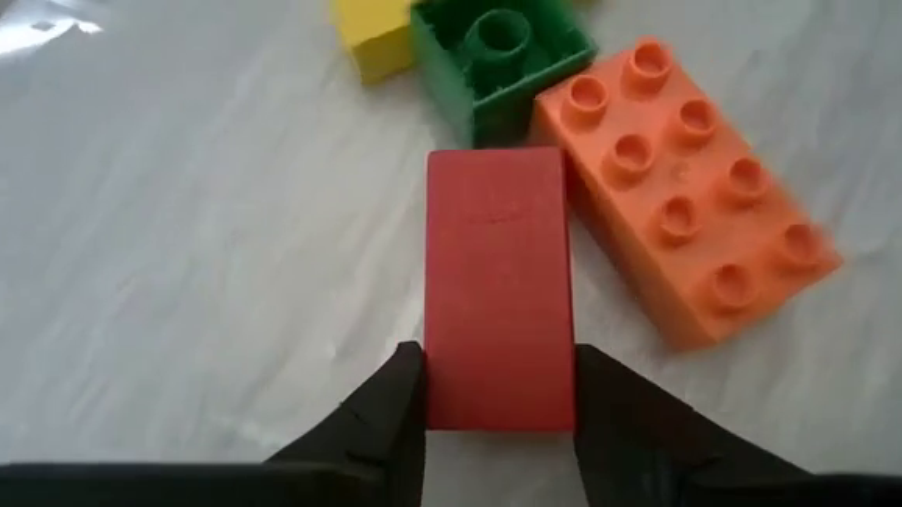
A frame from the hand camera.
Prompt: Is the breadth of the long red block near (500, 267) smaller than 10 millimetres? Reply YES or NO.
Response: NO

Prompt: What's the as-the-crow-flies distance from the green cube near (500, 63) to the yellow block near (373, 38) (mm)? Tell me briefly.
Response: ~33 millimetres

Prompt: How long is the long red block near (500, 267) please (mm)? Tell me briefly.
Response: Roughly 59 millimetres.

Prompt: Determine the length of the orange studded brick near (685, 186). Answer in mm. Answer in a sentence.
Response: It's 63 millimetres long.

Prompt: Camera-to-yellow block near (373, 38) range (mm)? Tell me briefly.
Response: 123 millimetres.

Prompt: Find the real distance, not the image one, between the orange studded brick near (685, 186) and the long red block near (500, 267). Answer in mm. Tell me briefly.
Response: Looks like 41 millimetres.

